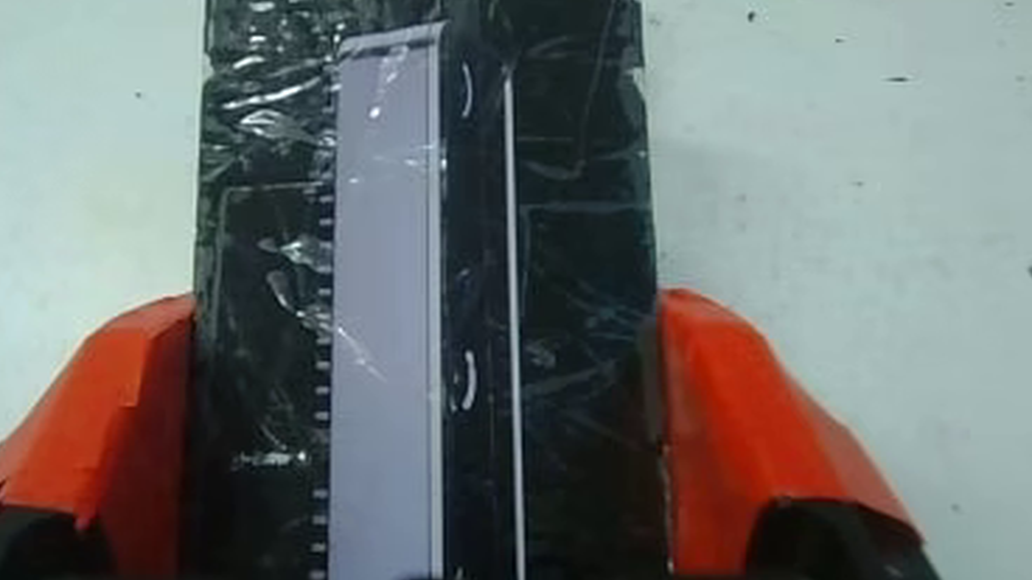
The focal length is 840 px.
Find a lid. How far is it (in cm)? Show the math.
Position in the image: (422, 225)
Edge pixels: (197, 282), (654, 282)
Apparent span = 654 − 197 = 457 px
True span ≈ 6.0 cm
Distance from the camera = focal length × true span ÷ apparent span = 840 × 6.0 ÷ 457 = 11.0 cm
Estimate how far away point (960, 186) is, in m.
0.150
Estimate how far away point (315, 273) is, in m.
0.111
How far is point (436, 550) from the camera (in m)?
0.100
